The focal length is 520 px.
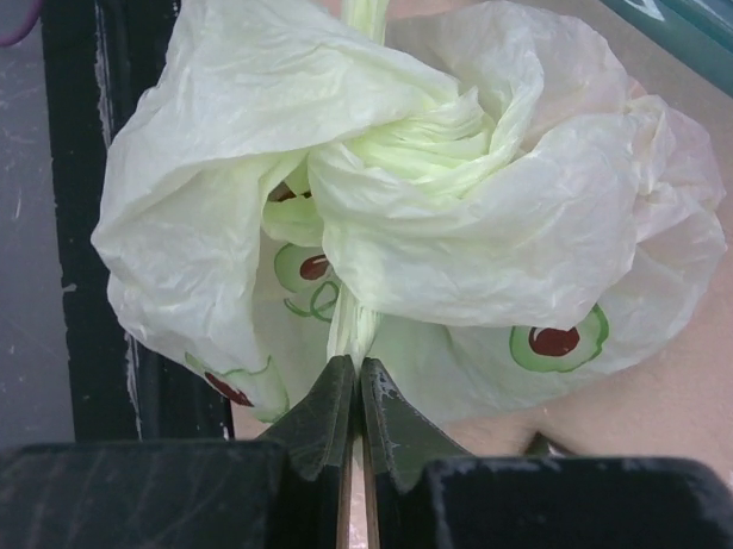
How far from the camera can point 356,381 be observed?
12.4 centimetres

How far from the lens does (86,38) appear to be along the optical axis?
0.374 m

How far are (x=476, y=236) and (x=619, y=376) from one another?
0.700ft

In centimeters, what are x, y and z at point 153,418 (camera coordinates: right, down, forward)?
(-14.3, 9.6, 34.3)

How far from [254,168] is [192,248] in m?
0.025

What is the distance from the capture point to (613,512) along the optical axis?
31 mm

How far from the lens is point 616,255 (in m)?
0.139

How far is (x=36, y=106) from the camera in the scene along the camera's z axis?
37.9 cm

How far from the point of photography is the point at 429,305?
5.07 inches

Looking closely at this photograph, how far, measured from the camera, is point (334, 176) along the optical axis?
0.124 meters

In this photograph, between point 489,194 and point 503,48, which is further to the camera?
point 503,48

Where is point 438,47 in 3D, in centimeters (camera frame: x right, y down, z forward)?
(2.2, -7.1, 16.3)

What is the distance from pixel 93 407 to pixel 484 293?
0.321 metres

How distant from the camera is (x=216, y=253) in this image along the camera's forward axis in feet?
0.420

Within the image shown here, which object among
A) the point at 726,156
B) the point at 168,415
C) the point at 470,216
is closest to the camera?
the point at 470,216

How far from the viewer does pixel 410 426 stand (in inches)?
3.57

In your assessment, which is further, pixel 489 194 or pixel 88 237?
pixel 88 237

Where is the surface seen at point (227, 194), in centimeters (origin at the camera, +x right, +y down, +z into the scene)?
(-3.4, -2.0, 12.8)

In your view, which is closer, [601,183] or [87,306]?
[601,183]

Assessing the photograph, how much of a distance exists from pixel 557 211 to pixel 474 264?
2.5 centimetres

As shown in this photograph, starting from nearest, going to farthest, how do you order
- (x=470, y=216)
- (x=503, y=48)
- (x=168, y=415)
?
(x=470, y=216)
(x=503, y=48)
(x=168, y=415)

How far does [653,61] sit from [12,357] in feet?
1.525

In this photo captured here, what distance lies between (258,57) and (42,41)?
35.4 cm
